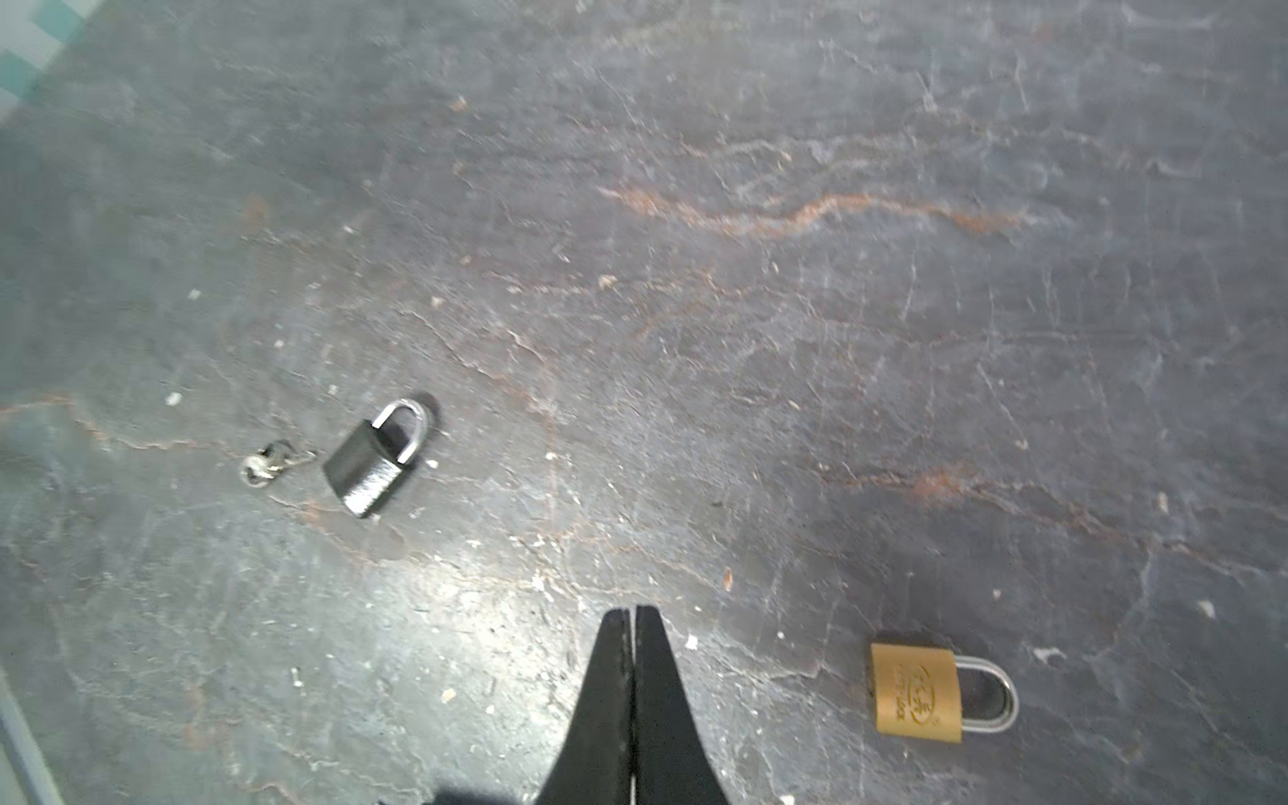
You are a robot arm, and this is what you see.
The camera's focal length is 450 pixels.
How long is the brass padlock at column 914, row 675, as best you can tell, in cm? 4.6
What is the direct line distance between the black padlock at column 364, row 467 and the brass padlock at column 914, row 675, in cm? 22.3
